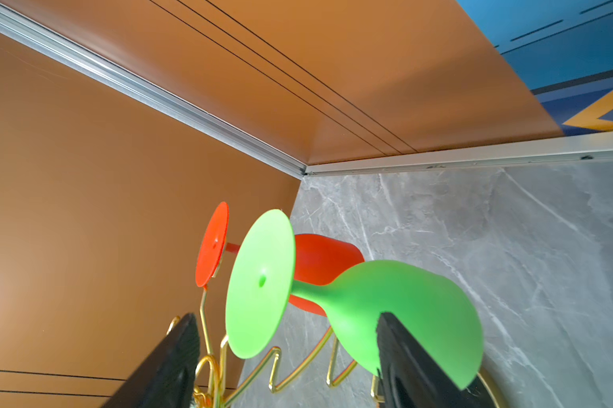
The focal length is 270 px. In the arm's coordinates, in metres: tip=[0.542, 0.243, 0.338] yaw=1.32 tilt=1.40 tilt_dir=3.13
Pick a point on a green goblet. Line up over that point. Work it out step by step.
Green goblet: at (376, 287)
Going straight down, the gripper lands at: (599, 406)
Offset right in the picture ≈ -0.023 m
Offset up in the picture ≈ 0.045 m
Picture right, in the arm's axes = (cos(yaw), sin(yaw)) = (cos(1.32), sin(1.32)) = (0.248, 0.969)
Picture up, in the arm's axes = (-sin(yaw), cos(yaw)) = (-0.969, 0.248)
Move = offset right · picture right + offset up · picture up = -0.023 · (0.248, 0.969) + 0.045 · (-0.969, 0.248) = (-0.049, -0.011) m
New position = tip + move = (0.542, 0.243) + (-0.049, -0.011) = (0.493, 0.232) m
Distance to move = √((-0.049)² + (-0.011)²) = 0.050 m
Lined up before the move (within 0.02 m)? 0.050 ≥ 0.02, so no
